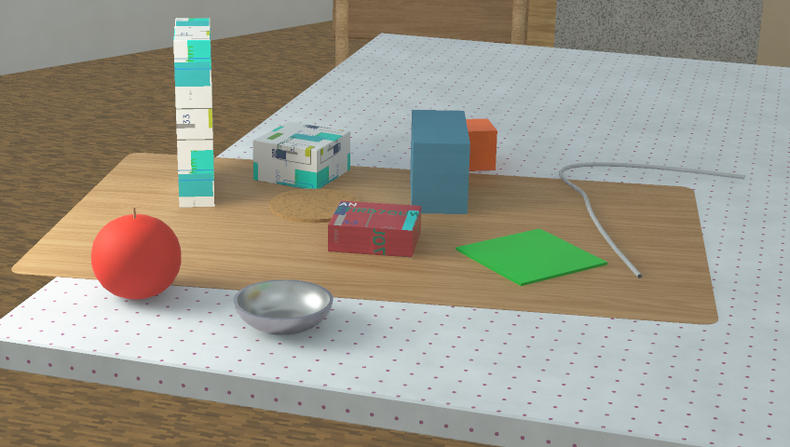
What's the range from the camera to pixel column 146, row 43?
[A] 5.20 metres
[B] 11.27 metres
=> [A] 5.20 metres
distance from camera to pixel column 339, row 25?
[A] 1.25 metres
[B] 1.95 metres
[C] 3.05 metres
=> [C] 3.05 metres
What distance separates the coaster at pixel column 308, row 204 from the camera?
[A] 1.49 metres
[B] 0.46 metres
[C] 0.83 metres
[D] 0.25 metres
=> [A] 1.49 metres
How far is the coaster at pixel column 308, row 204 away from pixel column 339, row 25?
[A] 0.96 metres
[B] 1.61 metres
=> [B] 1.61 metres
How far from the camera would you say the box at pixel column 301, row 155 is?
[A] 1.53 metres
[B] 0.70 metres
=> [A] 1.53 metres
camera to pixel column 191, row 115 distance pls
[A] 2.88 metres
[B] 1.45 metres
=> [B] 1.45 metres
Estimate how far from the lens pixel column 393, row 380 is.
[A] 0.55 metres
[B] 0.27 metres
[C] 1.12 metres
=> [C] 1.12 metres
